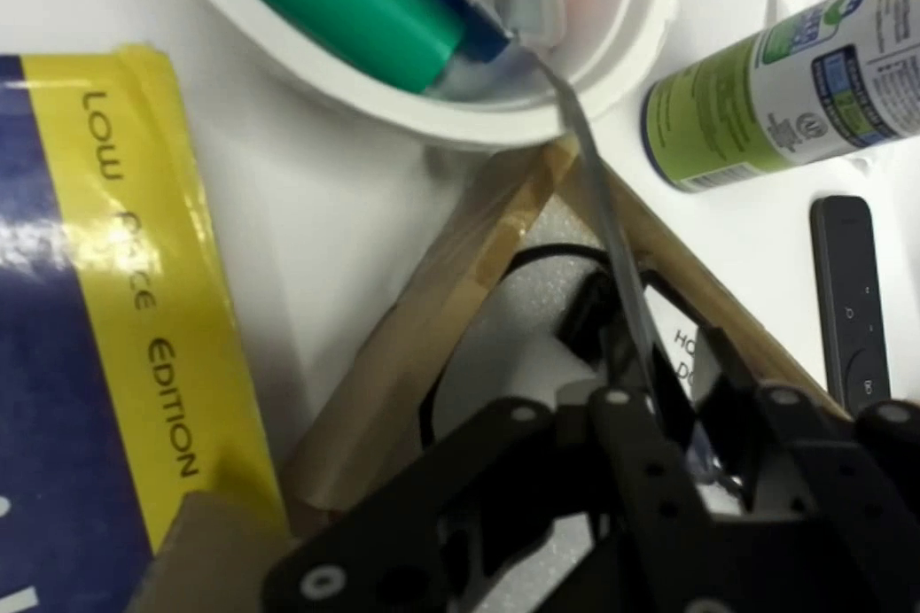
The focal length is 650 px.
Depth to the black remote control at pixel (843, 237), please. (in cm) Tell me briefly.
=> I'd say 32.9 cm.
